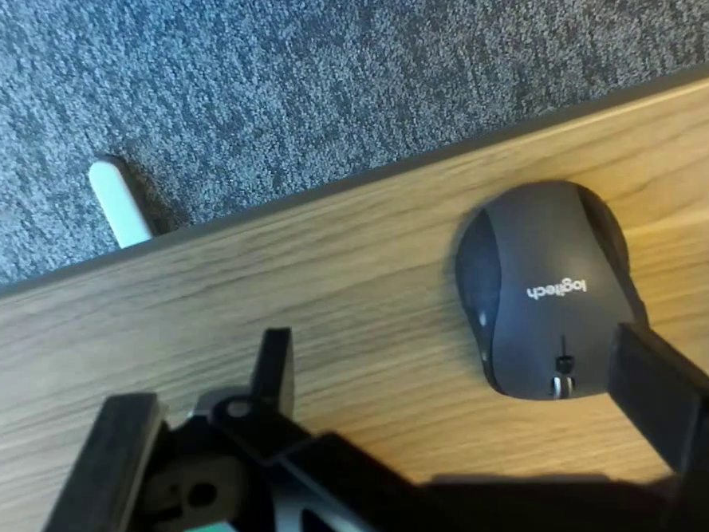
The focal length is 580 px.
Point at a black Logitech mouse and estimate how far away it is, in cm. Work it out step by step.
Position in the image: (545, 288)
Edges: (518, 186), (579, 395)
Size in the image = √((579 - 518)² + (395 - 186)²) = 218 px
Real size ≈ 8.3 cm
Depth = focal length · real size / size in the image = 580 · 8.3 / 218 = 22.1 cm
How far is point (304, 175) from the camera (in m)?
1.03
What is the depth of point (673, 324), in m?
0.26
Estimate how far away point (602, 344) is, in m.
0.21
